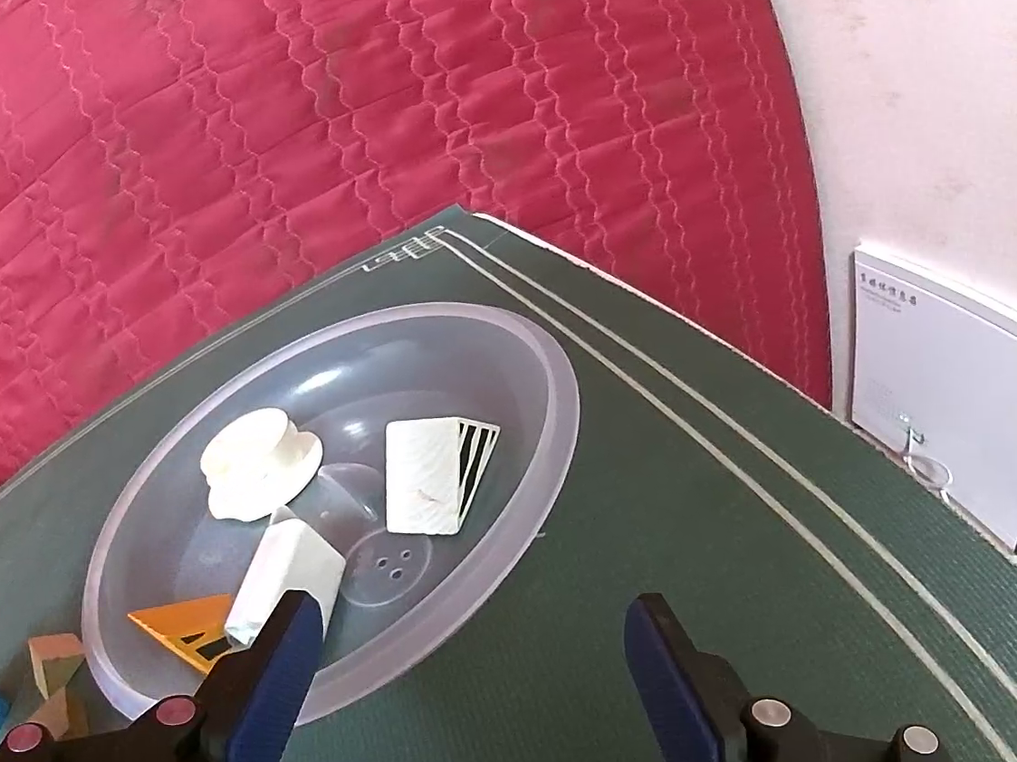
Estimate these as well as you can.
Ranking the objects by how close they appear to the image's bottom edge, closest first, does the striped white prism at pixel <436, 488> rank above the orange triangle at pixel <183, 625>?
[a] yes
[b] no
b
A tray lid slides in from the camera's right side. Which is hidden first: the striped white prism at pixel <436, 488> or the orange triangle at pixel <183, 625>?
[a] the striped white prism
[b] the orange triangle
a
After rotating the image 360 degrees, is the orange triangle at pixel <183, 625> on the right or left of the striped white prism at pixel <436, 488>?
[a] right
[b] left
b
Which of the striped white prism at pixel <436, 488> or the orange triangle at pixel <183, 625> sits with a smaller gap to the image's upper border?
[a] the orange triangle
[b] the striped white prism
b
